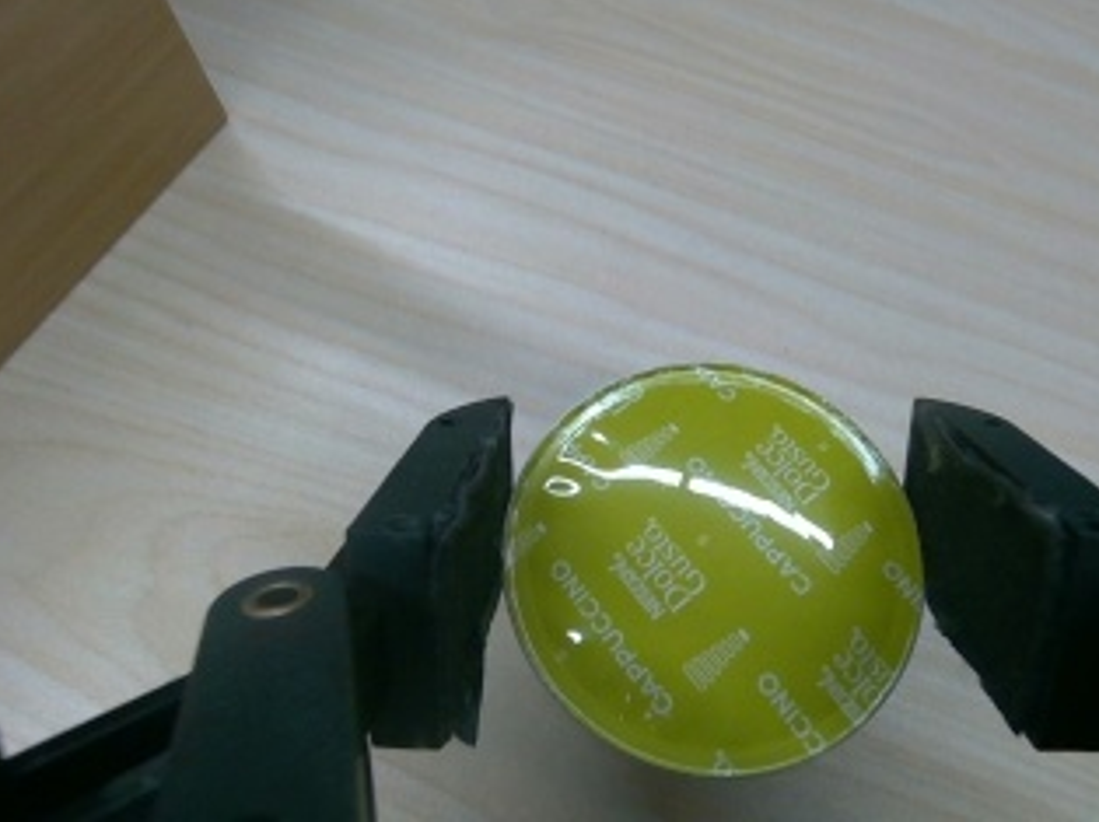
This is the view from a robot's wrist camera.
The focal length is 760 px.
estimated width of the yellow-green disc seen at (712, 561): 4.7cm.
